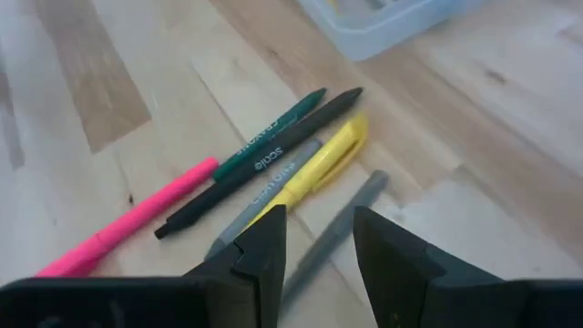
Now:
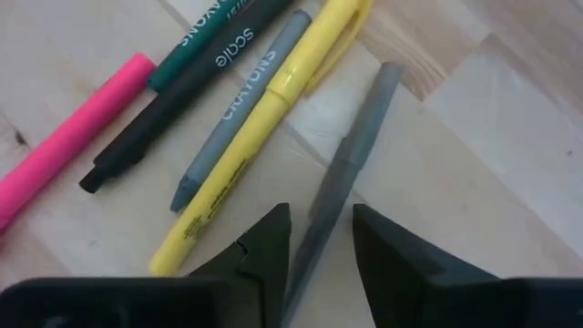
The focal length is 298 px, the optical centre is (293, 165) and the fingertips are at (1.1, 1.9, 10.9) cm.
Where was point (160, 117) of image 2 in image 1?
[214, 196]
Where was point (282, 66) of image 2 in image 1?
[297, 173]
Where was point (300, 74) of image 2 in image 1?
[307, 179]
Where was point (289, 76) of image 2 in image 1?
[299, 179]
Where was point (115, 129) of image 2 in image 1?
[185, 201]
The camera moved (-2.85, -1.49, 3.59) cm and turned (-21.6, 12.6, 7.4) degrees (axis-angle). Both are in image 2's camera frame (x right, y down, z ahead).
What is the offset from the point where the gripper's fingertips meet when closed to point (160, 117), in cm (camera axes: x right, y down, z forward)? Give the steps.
In image 1: (214, 196)
Lens distortion: small
Corrected for the turn = (214, 196) rotated by (21.6, -12.6, -7.4) degrees = (132, 95)
Parallax in x = 132 - 160 = -28 px
Pixels from centre = 132 - 293 = -161 px
Depth = (focal length · move right - pixels from centre · move ahead) / parallax = (298 · (-2.85) - (-161) · 3.59) / (-28) = (-849.3 - (-577.99)) / (-28) = -271.31 / (-28) = 9.7 cm
Right of the camera = (x - centre x) · depth / focal length = (160 - 293) · 9.7 / 298 = -4.3 cm
Down from the camera = (y - centre y) · depth / focal length = (117 - 165) · 9.7 / 298 = -1.6 cm
From the fingertips = (right, down, depth) - fingertips = (-4.3, -1.6, 9.7) - (1.1, 1.9, 10.9) = (-5.4, -3.5, -1.2) cm
If I closed now, would that point be between the fingertips? no
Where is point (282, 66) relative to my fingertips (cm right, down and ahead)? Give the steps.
In image 1: (297, 173)
Lens distortion: small
Corrected for the turn = (297, 173) rotated by (21.6, -12.6, -7.4) degrees = (221, 59)
Parallax in x = 221 - 282 = -61 px
Pixels from centre = 221 - 293 = -72 px
Depth = (focal length · move right - pixels from centre · move ahead) / parallax = (298 · (-2.85) - (-72) · 3.59) / (-61) = (-849.3 - (-258.48)) / (-61) = -590.82 / (-61) = 9.7 cm
Right of the camera = (x - centre x) · depth / focal length = (282 - 293) · 9.7 / 298 = -0.4 cm
Down from the camera = (y - centre y) · depth / focal length = (66 - 165) · 9.7 / 298 = -3.2 cm
From the fingertips = (right, down, depth) - fingertips = (-0.4, -3.2, 9.7) - (1.1, 1.9, 10.9) = (-1.5, -5.1, -1.2) cm
If I closed now, would that point be between the fingertips? no
